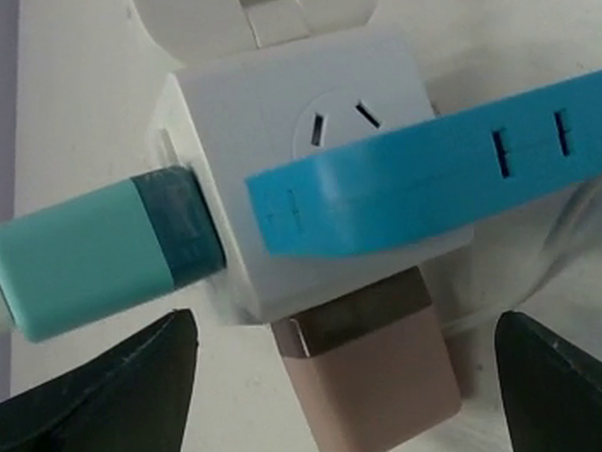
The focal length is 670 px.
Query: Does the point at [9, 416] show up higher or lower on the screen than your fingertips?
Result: The point at [9, 416] is lower in the shot.
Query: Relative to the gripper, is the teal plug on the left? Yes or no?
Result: Yes
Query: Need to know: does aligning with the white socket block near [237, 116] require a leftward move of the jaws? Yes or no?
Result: Yes
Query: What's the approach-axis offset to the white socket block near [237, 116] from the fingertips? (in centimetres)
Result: 3.0 centimetres ahead.
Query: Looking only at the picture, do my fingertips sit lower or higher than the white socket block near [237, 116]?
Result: In the picture, the fingertips appear lower than the white socket block near [237, 116].
